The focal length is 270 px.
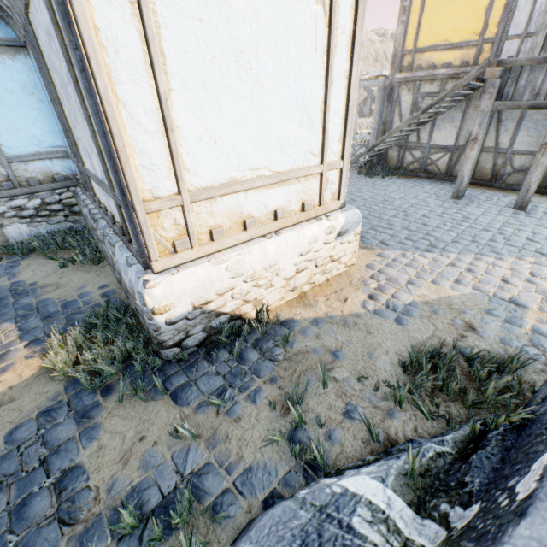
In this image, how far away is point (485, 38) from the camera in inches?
285

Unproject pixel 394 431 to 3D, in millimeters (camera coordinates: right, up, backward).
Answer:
(1044, -1361, -2361)

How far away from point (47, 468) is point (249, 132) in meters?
3.48

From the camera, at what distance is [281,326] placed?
3502 mm

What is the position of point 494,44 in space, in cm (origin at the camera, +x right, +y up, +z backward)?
(580, 600, -718)

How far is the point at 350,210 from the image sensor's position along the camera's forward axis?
13.7 ft

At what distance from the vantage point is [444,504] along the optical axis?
1.78 meters

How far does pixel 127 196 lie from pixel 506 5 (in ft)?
33.5

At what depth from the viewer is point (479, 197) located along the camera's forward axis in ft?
24.9

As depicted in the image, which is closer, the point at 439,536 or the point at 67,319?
the point at 439,536

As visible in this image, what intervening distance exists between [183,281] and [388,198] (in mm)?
6893

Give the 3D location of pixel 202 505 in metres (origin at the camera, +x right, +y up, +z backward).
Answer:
(-0.51, -1.67, -1.97)

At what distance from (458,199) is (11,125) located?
10285 mm

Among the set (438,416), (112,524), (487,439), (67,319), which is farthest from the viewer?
(67,319)

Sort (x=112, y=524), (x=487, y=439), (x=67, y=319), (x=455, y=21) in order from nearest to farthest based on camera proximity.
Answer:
1. (x=112, y=524)
2. (x=487, y=439)
3. (x=67, y=319)
4. (x=455, y=21)

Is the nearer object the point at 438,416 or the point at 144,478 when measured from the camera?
the point at 144,478

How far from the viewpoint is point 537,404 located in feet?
7.35

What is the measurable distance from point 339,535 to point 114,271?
14.1 ft

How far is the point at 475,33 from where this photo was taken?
737 centimetres

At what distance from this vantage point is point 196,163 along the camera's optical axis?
264cm

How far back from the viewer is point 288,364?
9.84 feet

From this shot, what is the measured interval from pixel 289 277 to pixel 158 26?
2786 millimetres

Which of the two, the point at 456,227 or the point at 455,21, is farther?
the point at 455,21
